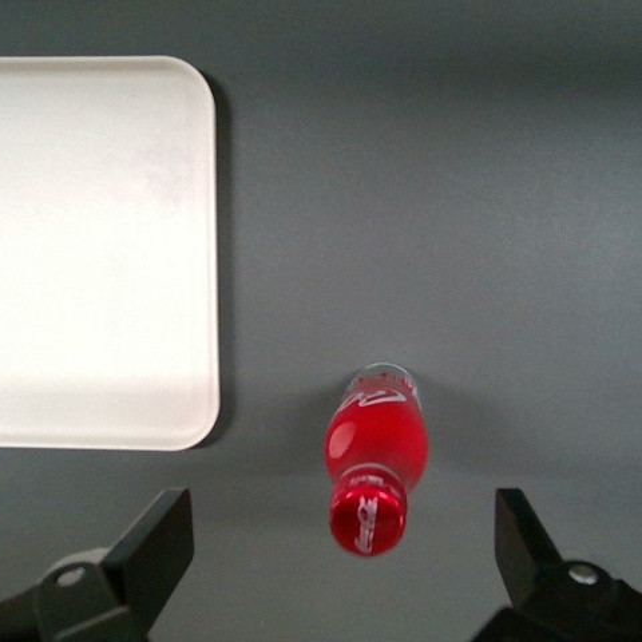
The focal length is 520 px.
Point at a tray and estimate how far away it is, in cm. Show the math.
Pixel: (68, 256)
Opposite edges: (77, 58), (77, 448)
Span in pixels = 448 - 58 = 390 px
Real span ≈ 27.2 cm
Depth = focal length * real span / span in pixels = 520 * 27.2 / 390 = 36.3 cm
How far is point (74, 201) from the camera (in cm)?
35.5
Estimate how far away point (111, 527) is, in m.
0.373
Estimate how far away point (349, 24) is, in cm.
34.1
